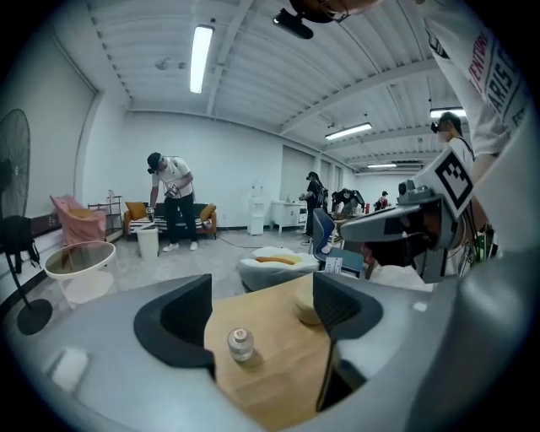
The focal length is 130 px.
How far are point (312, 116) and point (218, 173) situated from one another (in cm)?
246.7

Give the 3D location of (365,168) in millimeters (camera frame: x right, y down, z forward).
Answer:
(4538, -2151, 4900)

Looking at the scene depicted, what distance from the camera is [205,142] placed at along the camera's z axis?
2535 millimetres

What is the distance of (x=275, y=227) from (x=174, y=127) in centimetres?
364.1

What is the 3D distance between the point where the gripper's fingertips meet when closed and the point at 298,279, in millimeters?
654

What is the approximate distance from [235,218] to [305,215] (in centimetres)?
199.9

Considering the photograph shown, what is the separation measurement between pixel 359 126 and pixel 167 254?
4255 mm

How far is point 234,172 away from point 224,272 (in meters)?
2.396

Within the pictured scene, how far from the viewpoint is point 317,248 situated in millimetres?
1029

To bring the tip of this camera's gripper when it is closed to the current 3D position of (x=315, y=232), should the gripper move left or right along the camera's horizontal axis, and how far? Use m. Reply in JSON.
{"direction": "right", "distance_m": 0.392}

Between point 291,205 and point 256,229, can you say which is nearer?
point 256,229

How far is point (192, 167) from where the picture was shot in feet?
8.224

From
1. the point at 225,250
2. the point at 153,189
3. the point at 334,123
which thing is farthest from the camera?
the point at 334,123

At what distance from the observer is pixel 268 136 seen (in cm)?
329.1

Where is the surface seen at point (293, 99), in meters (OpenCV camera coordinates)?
(0.499, -2.296, 2.019)

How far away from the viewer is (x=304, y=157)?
412.2cm

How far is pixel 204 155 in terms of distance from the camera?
2.588 m

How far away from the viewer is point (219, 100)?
206.9 centimetres

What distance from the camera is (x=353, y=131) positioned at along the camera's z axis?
7.462 ft

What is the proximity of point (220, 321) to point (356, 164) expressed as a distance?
6.412m

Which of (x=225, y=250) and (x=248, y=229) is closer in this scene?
(x=225, y=250)

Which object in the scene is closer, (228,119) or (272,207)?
(228,119)

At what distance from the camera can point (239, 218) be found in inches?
127.55

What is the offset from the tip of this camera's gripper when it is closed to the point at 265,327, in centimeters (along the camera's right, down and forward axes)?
(-1.8, 33.7, 24.3)

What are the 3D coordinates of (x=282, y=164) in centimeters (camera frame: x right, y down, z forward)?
(42.4, -153.4, 371.1)

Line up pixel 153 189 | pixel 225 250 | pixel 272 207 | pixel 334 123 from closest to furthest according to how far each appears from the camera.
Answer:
1. pixel 153 189
2. pixel 225 250
3. pixel 334 123
4. pixel 272 207

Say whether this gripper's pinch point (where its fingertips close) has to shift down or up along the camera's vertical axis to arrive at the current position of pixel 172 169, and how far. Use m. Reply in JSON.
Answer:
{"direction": "up", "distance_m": 0.617}
